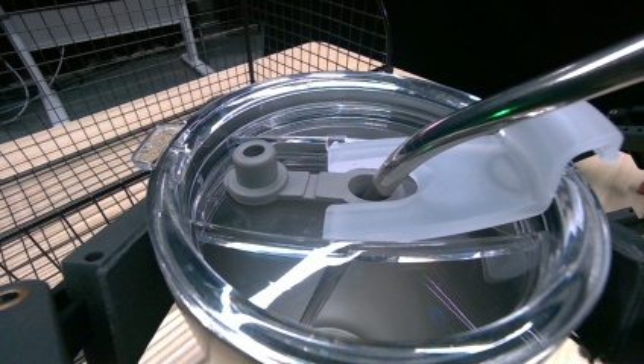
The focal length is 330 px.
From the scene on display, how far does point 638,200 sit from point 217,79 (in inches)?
20.65

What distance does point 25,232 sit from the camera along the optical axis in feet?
0.447

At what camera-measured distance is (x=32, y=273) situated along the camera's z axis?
0.235 m

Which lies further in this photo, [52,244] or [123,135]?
[123,135]

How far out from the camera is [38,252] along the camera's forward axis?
24.9 cm

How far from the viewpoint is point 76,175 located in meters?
0.322

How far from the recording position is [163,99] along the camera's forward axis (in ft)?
1.469

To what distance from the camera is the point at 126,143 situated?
1.212 ft

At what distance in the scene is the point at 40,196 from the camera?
0.298 meters

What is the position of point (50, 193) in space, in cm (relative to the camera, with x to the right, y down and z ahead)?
(-25.0, 1.0, 30.2)

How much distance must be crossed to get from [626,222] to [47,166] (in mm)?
502

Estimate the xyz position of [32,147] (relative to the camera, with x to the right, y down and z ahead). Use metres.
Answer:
(-0.308, -0.037, 0.348)

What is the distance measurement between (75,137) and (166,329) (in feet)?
0.922

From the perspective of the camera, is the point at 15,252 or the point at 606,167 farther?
the point at 606,167

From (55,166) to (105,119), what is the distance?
0.094m

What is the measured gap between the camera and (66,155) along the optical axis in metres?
0.339
